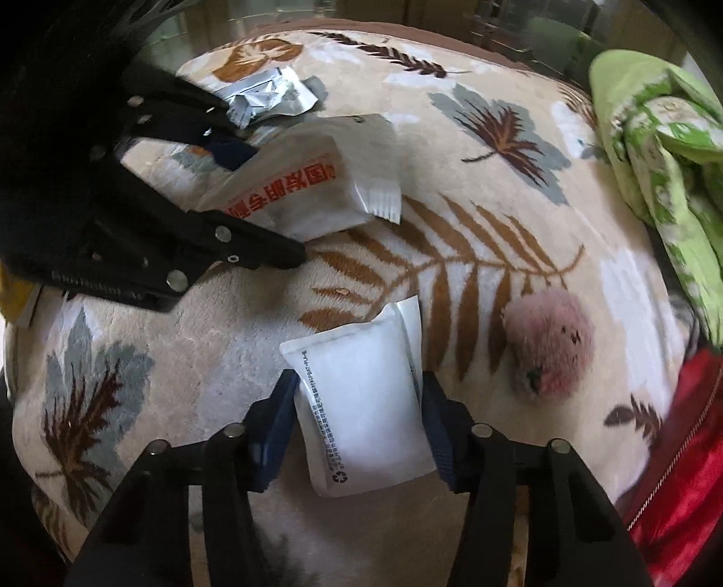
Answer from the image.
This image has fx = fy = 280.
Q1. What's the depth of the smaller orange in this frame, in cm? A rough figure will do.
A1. This image doesn't seem to have a smaller orange in it.

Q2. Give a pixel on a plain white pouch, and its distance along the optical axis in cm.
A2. (366, 433), 10 centimetres

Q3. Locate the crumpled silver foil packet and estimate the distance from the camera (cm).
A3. (267, 92), 15 centimetres

